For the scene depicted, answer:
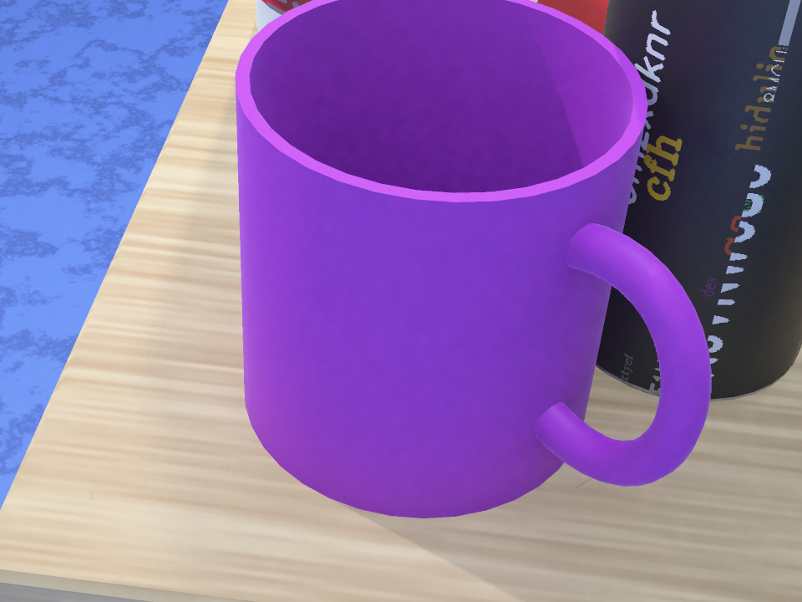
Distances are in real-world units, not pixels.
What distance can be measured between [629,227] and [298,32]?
0.090 m

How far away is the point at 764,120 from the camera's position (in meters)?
0.286

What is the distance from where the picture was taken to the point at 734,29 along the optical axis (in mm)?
274

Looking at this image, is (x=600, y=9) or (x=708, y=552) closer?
(x=708, y=552)

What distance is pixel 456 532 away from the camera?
1.012 ft

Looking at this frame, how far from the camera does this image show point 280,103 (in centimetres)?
31.2

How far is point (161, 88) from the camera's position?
2132 mm

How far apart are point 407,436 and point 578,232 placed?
6.1 cm

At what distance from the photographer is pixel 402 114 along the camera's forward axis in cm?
33.9

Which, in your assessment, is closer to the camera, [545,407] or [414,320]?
[414,320]

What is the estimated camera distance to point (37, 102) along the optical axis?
6.827 ft

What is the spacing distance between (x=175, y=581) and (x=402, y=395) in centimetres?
6.5

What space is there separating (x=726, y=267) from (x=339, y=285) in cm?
9.7

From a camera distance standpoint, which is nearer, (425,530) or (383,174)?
(425,530)

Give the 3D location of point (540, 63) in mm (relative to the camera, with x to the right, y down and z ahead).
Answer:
(33, -57, 319)

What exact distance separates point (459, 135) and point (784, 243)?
86 mm

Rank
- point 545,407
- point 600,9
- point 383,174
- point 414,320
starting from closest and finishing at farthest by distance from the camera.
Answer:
point 414,320 → point 545,407 → point 383,174 → point 600,9

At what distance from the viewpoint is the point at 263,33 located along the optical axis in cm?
29.6

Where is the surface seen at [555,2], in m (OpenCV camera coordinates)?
(0.055, -0.107, 0.479)

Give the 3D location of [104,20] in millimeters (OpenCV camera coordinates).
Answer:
(-507, -480, 2287)

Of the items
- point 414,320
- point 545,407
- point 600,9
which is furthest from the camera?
point 600,9

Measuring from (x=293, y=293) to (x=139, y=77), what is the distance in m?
1.947

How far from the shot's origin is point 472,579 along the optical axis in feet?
0.979
